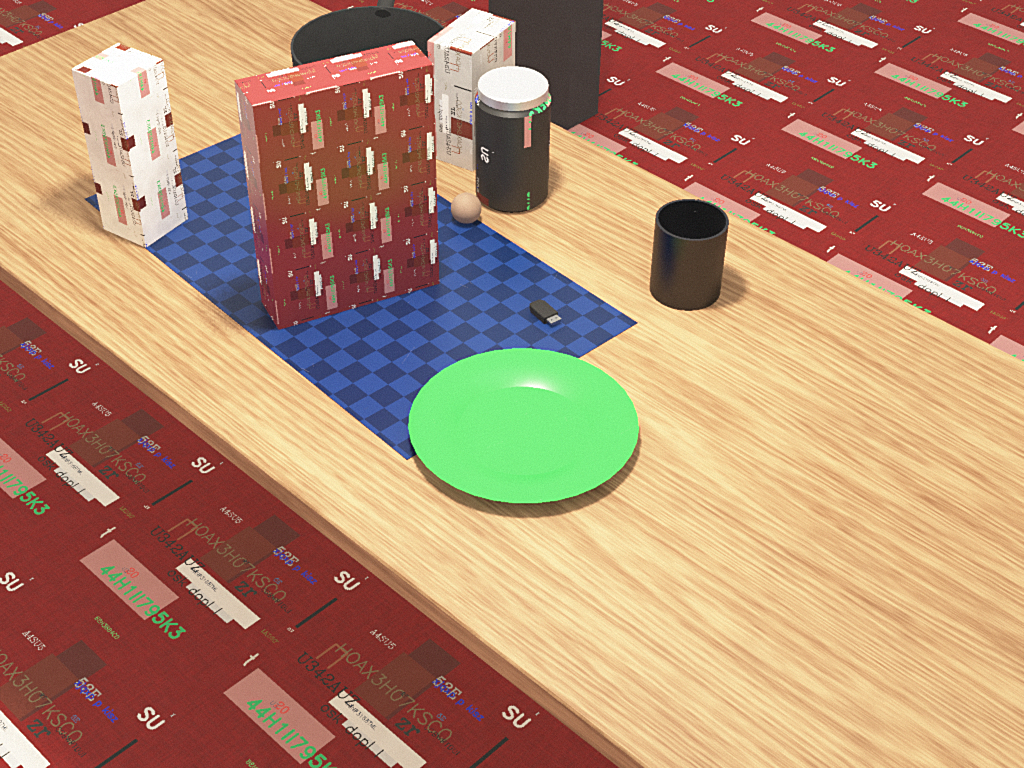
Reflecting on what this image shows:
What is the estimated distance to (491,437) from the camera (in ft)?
4.91

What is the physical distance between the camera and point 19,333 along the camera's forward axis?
2.62 meters

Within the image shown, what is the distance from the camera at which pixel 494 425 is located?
4.953 feet

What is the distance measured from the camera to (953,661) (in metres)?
1.29

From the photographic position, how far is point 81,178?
1.85 metres

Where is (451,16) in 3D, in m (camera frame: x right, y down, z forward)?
(-0.142, -0.860, 3.529)

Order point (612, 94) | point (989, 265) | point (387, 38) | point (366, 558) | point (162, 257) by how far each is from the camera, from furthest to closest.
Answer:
1. point (612, 94)
2. point (989, 265)
3. point (387, 38)
4. point (162, 257)
5. point (366, 558)

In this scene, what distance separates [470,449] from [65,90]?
894 millimetres

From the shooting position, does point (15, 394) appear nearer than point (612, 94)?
Yes

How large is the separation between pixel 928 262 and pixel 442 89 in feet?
4.30

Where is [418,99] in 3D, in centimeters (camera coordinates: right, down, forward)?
(-9.5, -28.9, 153.2)

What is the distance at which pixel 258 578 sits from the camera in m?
2.19

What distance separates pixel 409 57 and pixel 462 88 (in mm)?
285

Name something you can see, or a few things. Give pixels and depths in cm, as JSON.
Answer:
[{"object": "box", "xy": [131, 143], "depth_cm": 165.6}]

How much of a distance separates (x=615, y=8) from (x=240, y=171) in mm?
1904

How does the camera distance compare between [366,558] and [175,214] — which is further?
[175,214]

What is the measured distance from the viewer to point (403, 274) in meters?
1.66

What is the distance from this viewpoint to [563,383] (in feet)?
5.10
